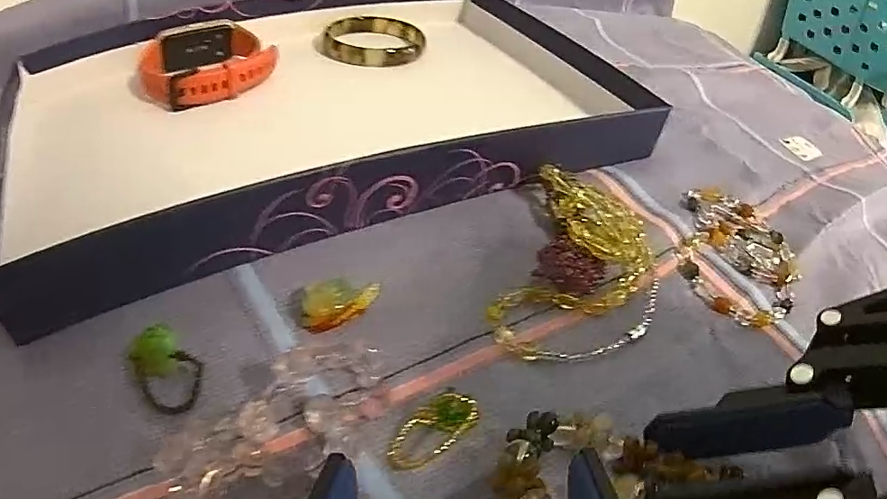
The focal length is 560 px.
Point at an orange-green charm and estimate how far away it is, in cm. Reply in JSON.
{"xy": [336, 303], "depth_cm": 16.3}
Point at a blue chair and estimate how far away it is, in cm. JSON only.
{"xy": [852, 24], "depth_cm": 61.5}
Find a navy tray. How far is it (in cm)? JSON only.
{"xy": [320, 213], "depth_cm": 17.9}
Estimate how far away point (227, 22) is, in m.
0.250
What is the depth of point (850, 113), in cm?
69.0
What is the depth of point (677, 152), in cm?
28.2
